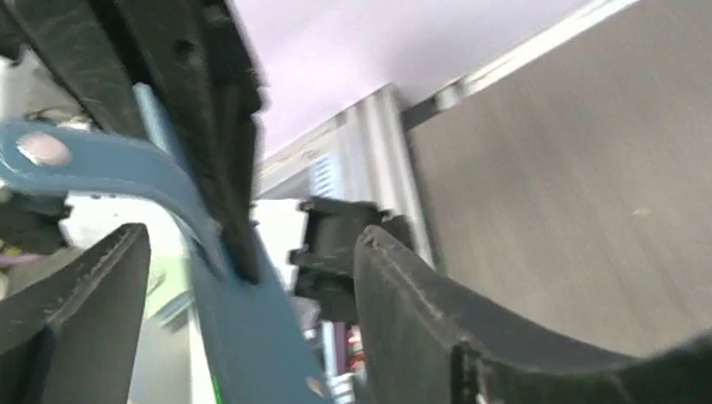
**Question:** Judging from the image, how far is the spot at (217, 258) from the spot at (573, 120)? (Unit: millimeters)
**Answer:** 482 mm.

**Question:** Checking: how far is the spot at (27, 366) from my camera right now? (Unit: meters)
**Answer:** 0.068 m.

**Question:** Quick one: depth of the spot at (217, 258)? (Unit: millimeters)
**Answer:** 184 mm.

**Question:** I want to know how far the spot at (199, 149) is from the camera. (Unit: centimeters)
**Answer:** 19.5 cm.

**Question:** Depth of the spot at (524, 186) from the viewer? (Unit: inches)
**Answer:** 23.1 in.

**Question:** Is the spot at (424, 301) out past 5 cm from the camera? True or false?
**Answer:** True.

